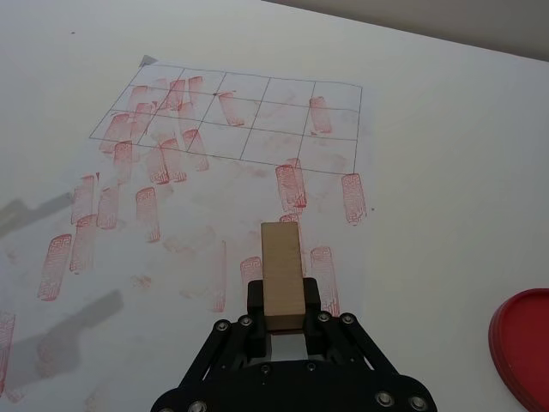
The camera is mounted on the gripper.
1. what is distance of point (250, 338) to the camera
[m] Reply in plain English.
Its depth is about 0.144 meters.
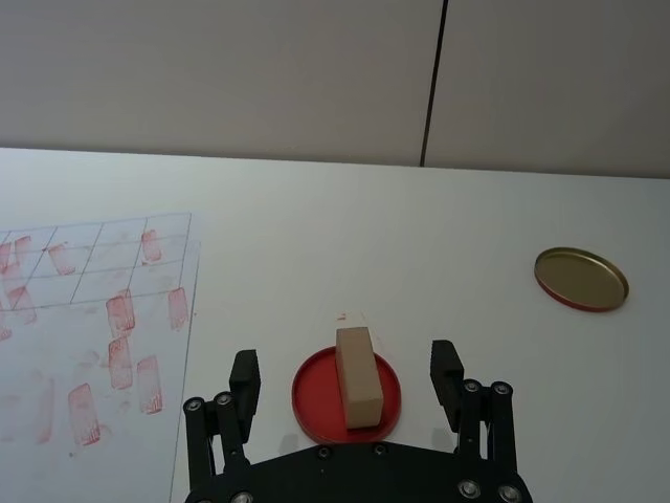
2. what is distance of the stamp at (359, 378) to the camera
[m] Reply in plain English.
Its depth is about 0.217 meters.
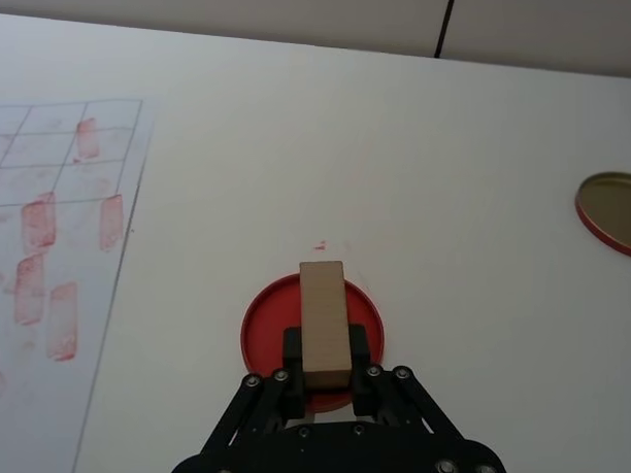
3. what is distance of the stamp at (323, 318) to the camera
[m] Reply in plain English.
Its depth is about 0.164 meters.
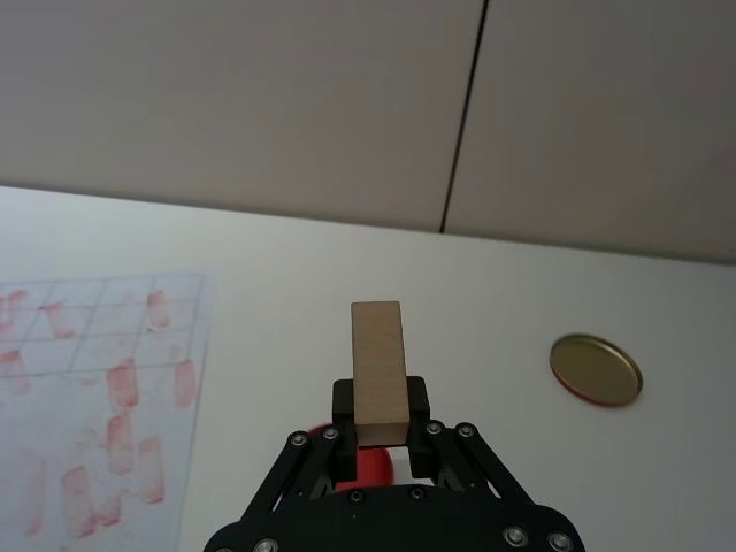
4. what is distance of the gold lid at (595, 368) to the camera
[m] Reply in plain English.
Its depth is about 0.337 meters.
